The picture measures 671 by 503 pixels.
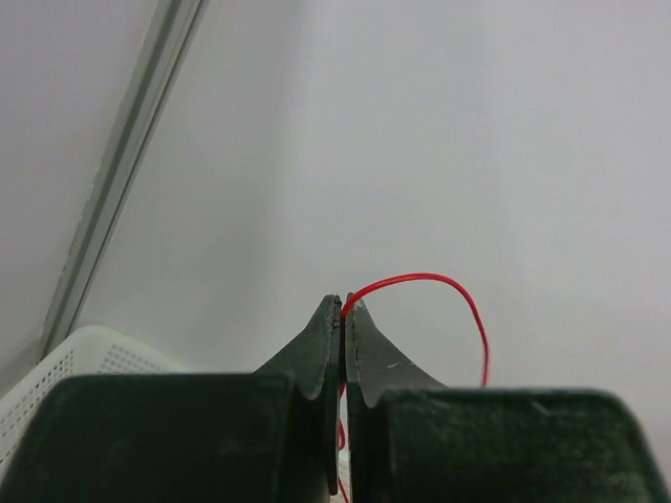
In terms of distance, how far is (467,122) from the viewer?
422mm

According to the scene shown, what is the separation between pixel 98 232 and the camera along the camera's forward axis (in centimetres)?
52.1

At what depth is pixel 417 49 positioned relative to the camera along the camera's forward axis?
39.8cm

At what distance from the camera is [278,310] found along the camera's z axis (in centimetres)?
56.9

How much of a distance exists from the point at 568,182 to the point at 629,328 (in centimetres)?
21.6

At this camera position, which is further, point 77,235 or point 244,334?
point 244,334

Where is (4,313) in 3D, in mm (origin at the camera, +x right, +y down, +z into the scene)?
(-395, 72, 476)

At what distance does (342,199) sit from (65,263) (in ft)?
1.255

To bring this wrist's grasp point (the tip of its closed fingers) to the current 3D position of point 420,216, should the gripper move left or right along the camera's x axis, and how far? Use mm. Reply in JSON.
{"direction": "right", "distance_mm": 92}

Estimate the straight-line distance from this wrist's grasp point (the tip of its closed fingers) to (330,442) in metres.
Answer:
0.087

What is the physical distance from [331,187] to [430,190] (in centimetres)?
11.2

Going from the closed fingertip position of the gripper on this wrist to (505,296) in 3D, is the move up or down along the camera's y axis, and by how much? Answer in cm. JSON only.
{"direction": "down", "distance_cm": 3.6}

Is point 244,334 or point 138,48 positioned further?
point 244,334

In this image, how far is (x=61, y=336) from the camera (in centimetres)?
62.7

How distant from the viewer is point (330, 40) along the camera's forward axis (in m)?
0.404

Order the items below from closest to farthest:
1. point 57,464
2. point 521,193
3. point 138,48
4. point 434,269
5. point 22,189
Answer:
point 57,464
point 22,189
point 138,48
point 521,193
point 434,269

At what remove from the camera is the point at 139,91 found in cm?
42.4

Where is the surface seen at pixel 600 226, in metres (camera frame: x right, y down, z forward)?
(0.290, -0.028, 0.453)

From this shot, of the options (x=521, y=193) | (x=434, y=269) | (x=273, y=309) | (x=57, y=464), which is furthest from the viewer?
(x=273, y=309)

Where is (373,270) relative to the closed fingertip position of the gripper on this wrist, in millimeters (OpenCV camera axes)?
(40, 4, 369)

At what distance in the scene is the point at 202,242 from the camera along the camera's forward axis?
0.533m

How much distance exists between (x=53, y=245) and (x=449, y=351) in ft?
1.701

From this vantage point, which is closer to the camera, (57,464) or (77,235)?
(57,464)

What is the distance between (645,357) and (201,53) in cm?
64.3

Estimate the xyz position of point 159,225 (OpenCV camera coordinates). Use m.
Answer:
(-0.235, -0.034, 0.530)

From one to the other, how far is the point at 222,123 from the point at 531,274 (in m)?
0.400

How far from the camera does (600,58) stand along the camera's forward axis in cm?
38.0
